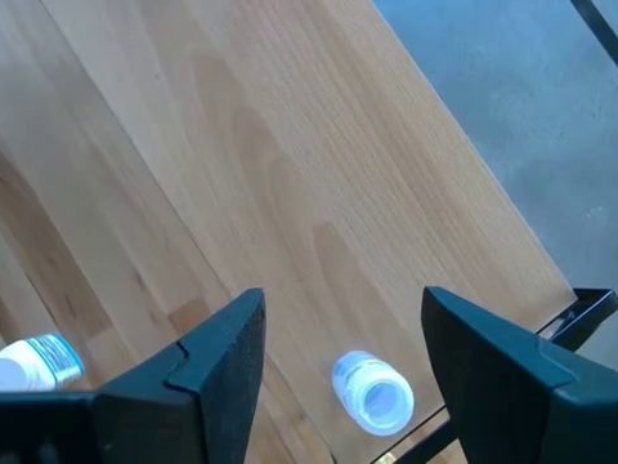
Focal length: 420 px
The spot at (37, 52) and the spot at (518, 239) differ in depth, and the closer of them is the spot at (518, 239).
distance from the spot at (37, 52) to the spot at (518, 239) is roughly 47.4cm
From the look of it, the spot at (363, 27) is 29.6cm from the camera.
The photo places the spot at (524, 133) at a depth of 142.1cm.
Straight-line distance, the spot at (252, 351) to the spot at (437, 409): 21.9cm.
